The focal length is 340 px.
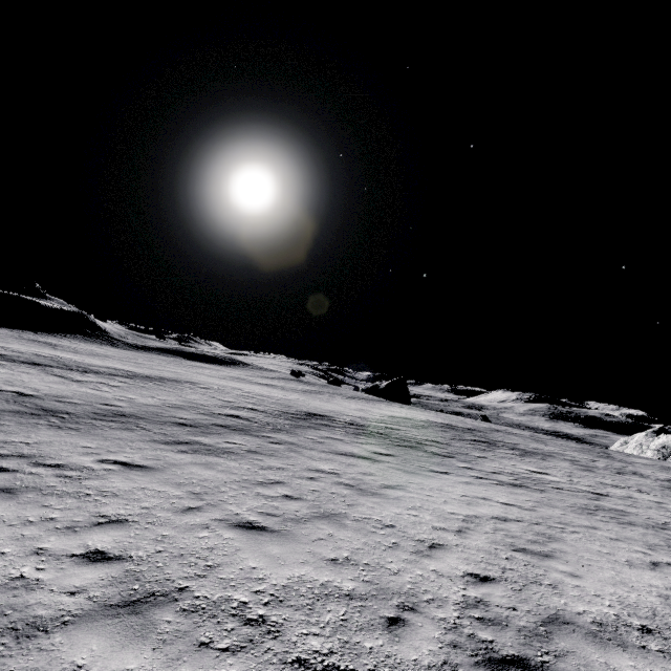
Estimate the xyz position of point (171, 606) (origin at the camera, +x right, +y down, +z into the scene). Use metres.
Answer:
(-1.86, 3.07, 3.80)

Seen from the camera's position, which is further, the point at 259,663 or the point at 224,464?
the point at 224,464

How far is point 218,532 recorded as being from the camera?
5.70 metres

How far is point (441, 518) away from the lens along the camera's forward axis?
8359 millimetres

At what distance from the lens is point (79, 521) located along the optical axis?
5.27 metres

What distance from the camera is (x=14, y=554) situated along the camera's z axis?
4230 millimetres

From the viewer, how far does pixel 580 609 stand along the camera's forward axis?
209 inches

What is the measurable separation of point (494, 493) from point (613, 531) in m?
3.31

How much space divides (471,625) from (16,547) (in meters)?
6.04

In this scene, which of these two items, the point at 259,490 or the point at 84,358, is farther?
the point at 84,358

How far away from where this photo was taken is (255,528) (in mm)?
6039

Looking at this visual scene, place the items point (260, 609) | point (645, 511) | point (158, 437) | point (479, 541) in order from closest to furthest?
point (260, 609) → point (479, 541) → point (158, 437) → point (645, 511)

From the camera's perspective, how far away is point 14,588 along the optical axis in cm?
366

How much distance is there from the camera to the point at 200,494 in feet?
23.5

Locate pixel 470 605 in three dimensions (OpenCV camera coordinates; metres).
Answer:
(1.96, 3.92, 4.87)

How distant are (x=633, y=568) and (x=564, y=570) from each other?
2.21 m

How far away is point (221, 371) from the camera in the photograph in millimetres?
52875

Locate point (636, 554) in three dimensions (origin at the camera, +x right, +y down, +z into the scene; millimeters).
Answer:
(7510, 5447, 8359)

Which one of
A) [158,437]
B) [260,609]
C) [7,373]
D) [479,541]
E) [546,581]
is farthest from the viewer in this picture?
[7,373]

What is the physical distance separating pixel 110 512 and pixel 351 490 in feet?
18.9

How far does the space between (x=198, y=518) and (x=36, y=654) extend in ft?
10.4

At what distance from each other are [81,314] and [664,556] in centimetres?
8654

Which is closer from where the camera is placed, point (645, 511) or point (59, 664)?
point (59, 664)
